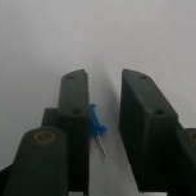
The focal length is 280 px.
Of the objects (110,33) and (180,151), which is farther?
(110,33)

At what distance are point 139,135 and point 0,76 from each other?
77 millimetres

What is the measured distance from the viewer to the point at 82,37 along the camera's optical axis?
0.423 ft

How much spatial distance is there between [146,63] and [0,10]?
0.075 meters

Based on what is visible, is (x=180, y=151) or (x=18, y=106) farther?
(x=18, y=106)

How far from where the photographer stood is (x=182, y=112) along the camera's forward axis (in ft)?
0.404

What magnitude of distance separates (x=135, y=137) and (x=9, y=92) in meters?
0.068

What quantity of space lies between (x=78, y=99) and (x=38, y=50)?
0.175 ft

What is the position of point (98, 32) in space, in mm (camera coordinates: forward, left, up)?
(129, 0, 31)

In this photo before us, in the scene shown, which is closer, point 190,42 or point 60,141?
point 60,141

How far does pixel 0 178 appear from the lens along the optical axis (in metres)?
0.065

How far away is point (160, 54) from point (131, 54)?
13 mm

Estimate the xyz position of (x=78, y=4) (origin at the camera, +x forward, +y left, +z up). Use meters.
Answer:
(0.131, 0.009, 0.045)

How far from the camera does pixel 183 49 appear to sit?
12.7 cm

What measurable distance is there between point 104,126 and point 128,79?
35mm

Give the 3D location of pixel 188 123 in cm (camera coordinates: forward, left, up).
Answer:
(12.3, -3.8, -1.1)

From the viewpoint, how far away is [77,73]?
0.120 metres

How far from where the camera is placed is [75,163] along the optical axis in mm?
79

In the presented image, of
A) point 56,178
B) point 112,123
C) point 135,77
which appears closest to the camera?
point 56,178

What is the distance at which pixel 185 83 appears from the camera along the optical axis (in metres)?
0.125

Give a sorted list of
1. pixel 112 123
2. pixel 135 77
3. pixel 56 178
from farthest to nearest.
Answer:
1. pixel 112 123
2. pixel 135 77
3. pixel 56 178

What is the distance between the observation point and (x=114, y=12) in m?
0.130

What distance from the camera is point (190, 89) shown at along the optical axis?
12.5cm
